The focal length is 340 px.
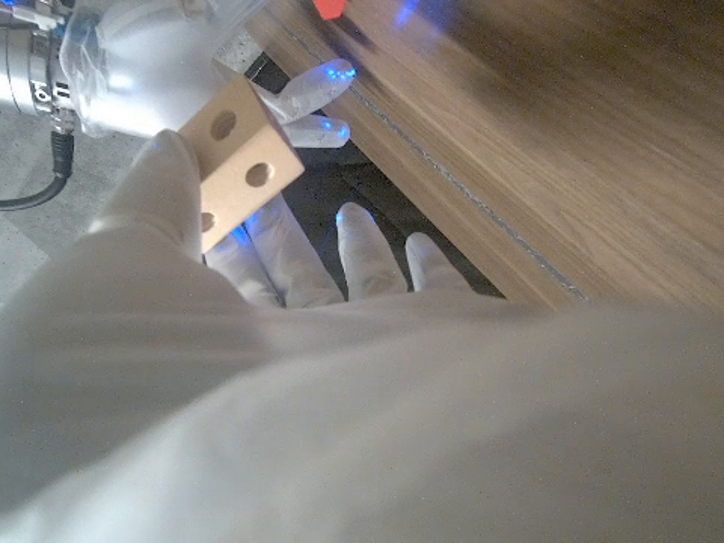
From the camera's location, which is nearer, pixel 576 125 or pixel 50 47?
pixel 576 125

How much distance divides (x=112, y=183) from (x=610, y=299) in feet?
3.37

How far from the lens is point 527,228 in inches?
11.86

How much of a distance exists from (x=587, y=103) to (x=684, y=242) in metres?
0.07

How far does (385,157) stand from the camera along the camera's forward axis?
0.55 metres

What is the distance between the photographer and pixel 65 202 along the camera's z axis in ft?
2.51

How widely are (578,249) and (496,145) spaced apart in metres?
0.09

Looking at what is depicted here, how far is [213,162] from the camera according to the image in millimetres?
109

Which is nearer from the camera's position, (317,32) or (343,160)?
(317,32)

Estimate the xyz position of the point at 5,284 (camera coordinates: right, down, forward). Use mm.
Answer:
(-968, 31, 787)

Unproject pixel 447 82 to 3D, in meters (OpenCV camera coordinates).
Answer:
(0.053, -0.113, 0.231)

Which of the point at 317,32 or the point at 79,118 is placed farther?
the point at 317,32

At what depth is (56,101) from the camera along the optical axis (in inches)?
8.16

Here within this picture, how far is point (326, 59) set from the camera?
1.373ft

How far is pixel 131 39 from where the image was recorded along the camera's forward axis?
0.19 meters

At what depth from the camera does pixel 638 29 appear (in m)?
0.12

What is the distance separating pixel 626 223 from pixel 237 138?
0.20m
